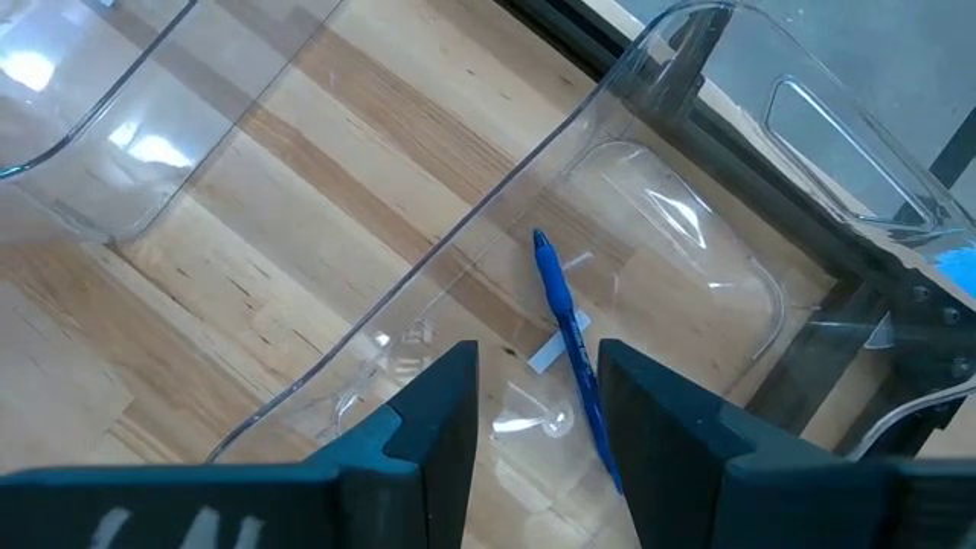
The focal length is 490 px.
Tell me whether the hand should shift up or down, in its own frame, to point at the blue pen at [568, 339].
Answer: down
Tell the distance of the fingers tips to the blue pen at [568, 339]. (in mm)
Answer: approx. 150 mm
